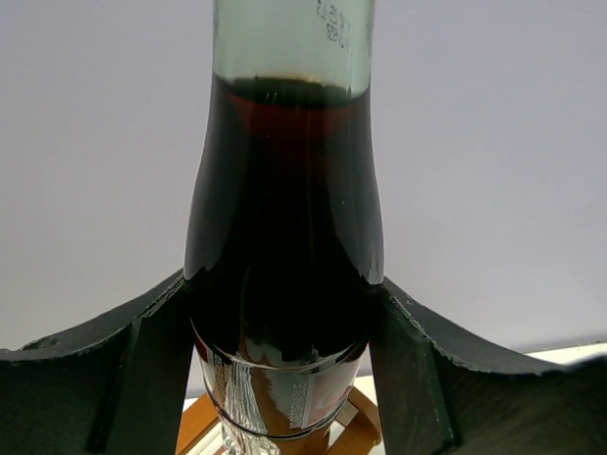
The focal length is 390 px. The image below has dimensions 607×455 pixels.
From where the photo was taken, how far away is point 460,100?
0.943 ft

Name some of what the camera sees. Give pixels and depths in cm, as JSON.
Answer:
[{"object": "dark cola bottle", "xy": [283, 239], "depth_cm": 9.2}]

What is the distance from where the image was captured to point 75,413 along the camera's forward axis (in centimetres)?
6.3

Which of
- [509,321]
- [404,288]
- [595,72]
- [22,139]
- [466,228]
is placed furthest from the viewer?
[509,321]

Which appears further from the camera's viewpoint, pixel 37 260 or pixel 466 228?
pixel 466 228

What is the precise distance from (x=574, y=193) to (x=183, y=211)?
1.230ft

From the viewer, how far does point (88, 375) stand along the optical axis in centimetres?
6.7

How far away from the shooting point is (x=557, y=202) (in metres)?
0.39

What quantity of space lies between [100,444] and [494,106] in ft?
1.05

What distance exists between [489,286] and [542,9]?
1.051 ft

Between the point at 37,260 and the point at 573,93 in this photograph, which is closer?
the point at 573,93

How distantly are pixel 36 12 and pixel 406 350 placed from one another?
254 mm

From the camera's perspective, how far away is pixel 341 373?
0.418 feet

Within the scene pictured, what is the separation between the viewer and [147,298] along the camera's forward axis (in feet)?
0.35

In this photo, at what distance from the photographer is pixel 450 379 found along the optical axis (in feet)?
0.21

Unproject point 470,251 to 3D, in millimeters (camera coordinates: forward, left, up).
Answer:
(419, -182, -26)

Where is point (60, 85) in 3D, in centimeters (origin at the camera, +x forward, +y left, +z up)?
(23.6, 15.1, 8.8)

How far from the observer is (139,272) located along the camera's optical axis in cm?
35.7
